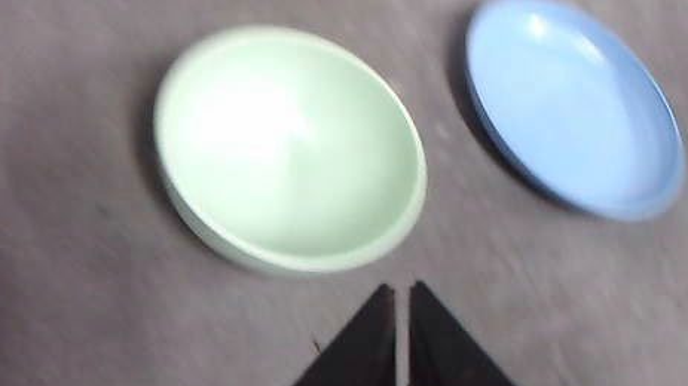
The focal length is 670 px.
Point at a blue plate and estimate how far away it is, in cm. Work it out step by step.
Position in the image: (568, 103)
Edges: (476, 12), (669, 204)
Apparent size = √((669 - 476)² + (204 - 12)²) = 272 px
Real size ≈ 20.0 cm
Depth = focal length × real size / apparent size = 670 × 20.0 / 272 = 49.3 cm
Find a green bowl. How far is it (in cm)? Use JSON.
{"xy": [291, 155], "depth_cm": 37.8}
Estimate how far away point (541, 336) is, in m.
0.408
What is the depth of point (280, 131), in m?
0.381
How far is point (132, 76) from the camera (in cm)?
36.9
